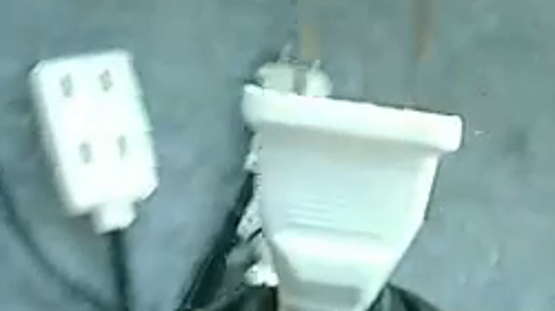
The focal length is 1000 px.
**Question:** Please report the distance between the lens and the white outlet socket near [94, 132].
**Answer:** 31.8 centimeters.

**Question:** What's the actual width across the white outlet socket near [94, 132]?
**Answer:** 3.2 centimeters.

**Question:** what is distance of the white two-prong plug near [342, 165] to the camera
**Answer:** 11.4 centimeters.

**Question:** What length does the white outlet socket near [94, 132] have?
**Answer:** 5.8 centimeters.

